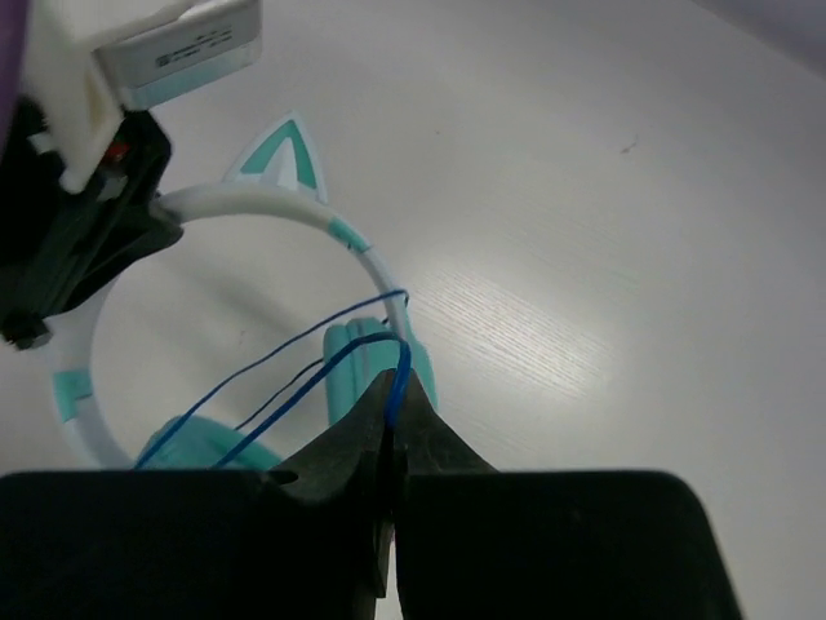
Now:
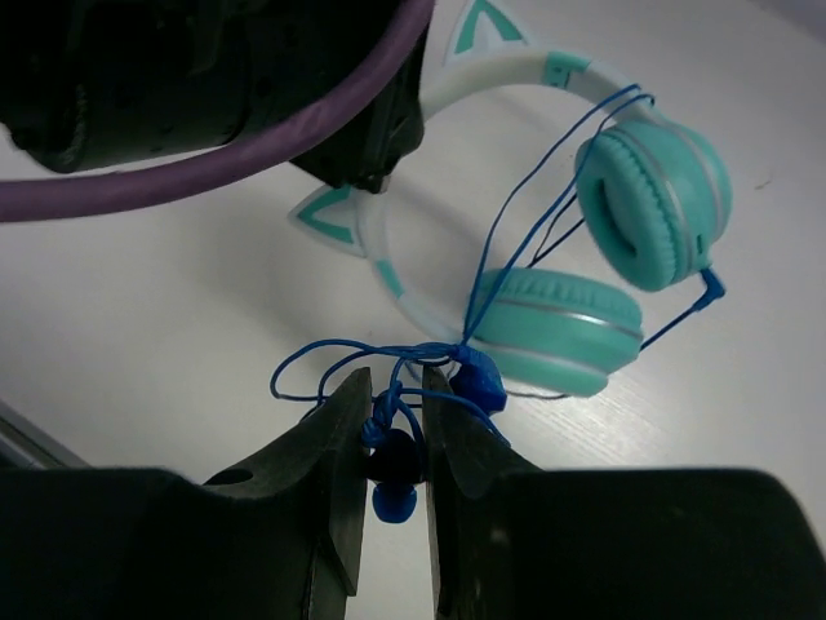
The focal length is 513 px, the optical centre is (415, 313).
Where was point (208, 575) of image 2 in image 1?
on the gripper
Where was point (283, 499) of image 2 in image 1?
on the gripper
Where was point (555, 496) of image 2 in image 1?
on the gripper
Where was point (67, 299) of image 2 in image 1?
out of view
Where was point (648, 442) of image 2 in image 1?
[511, 410]
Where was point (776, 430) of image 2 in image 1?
[629, 386]
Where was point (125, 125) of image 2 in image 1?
moved
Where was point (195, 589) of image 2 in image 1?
on the gripper
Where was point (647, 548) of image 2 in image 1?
on the gripper
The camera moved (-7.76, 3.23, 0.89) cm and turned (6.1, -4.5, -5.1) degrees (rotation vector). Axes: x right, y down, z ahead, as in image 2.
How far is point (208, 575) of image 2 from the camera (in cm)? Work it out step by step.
In image 1: it moves with the camera, so can't triangulate
Depth by eye ≈ 3.0 cm
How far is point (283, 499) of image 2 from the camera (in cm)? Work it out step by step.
In image 1: it moves with the camera, so can't triangulate
Depth by eye ≈ 4.0 cm
